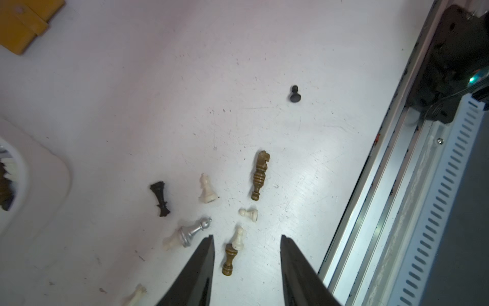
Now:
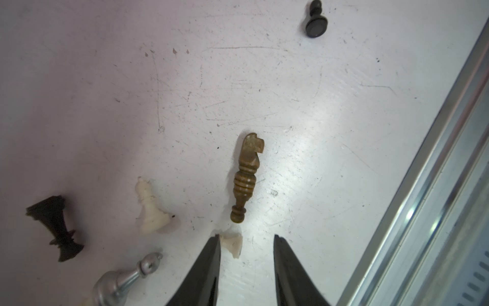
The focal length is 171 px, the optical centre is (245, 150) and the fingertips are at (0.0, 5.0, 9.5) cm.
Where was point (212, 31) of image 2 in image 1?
[242, 101]
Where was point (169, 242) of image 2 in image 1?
[215, 213]
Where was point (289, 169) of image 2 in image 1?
[284, 172]
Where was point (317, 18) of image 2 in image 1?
[296, 94]
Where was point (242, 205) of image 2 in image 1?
[258, 190]
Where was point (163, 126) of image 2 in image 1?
[216, 147]
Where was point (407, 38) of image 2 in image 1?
[348, 101]
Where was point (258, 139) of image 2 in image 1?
[266, 153]
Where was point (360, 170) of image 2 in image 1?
[328, 175]
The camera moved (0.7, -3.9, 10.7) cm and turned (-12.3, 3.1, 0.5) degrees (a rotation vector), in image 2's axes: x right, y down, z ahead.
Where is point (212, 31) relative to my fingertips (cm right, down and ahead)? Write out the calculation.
Same point in image 1: (242, 101)
Lens distortion: small, but non-square pixels can throw off triangulation
Depth by eye ≈ 12.9 cm
Right of the camera ≈ -2.5 cm
Down from the camera ≈ -8.4 cm
From the fingertips = (right, down, depth) − fingertips = (-2.5, -8.4, 12.9) − (0.0, 5.0, 9.5) = (-2.5, -13.4, 3.4) cm
Between the fingers? no
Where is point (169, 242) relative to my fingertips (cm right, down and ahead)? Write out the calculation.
Same point in image 1: (215, 213)
Lens distortion: small
With the camera's turn undone = (215, 213) rotated by (12.3, -3.1, -0.5) degrees = (208, 175)
Parallax in y = 175 − 242 = -67 px
Pixels from centre = 175 − 150 = 25 px
Depth = (focal length × move down − pixels from centre × move ahead) / parallax = (171 × (-3.9) − 25 × 10.7) / (-67) = (-666.9 − 267.5) / (-67) = -934.4 / (-67) = 13.9 cm
Right of the camera ≈ -6.2 cm
Down from the camera ≈ 7.0 cm
From the fingertips = (right, down, depth) − fingertips = (-6.2, 7.0, 13.9) − (0.0, 5.0, 9.5) = (-6.2, 2.0, 4.4) cm
Between the fingers? no
